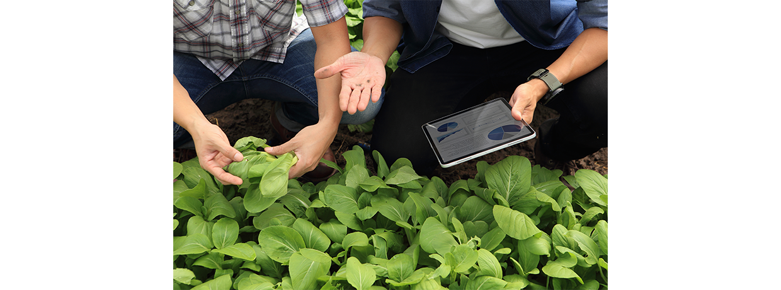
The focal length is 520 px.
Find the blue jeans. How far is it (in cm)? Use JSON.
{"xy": [262, 87], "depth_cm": 134.9}
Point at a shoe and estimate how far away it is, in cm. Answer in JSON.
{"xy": [320, 167], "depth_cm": 139.6}
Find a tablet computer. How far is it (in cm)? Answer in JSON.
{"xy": [475, 132], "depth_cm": 117.5}
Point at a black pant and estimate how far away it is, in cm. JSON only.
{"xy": [475, 88], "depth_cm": 137.1}
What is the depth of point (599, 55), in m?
1.192
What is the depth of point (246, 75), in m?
1.323
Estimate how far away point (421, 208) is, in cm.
112.2
